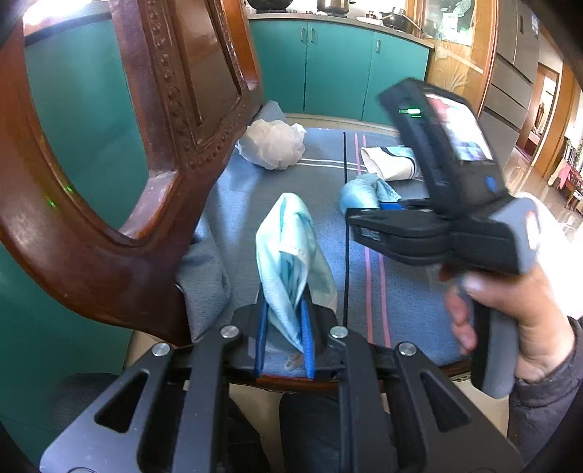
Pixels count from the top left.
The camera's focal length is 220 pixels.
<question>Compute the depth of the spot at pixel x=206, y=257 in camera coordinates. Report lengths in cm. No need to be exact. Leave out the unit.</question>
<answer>16</answer>
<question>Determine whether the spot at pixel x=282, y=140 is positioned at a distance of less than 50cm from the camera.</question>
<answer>Yes.</answer>
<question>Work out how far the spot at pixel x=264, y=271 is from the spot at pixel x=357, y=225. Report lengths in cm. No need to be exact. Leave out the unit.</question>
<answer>7</answer>
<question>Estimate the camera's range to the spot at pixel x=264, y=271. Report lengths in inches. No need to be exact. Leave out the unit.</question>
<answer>4</answer>
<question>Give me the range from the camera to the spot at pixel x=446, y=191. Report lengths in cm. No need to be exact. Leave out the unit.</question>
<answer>8</answer>
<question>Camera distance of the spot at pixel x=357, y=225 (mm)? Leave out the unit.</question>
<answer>133</answer>
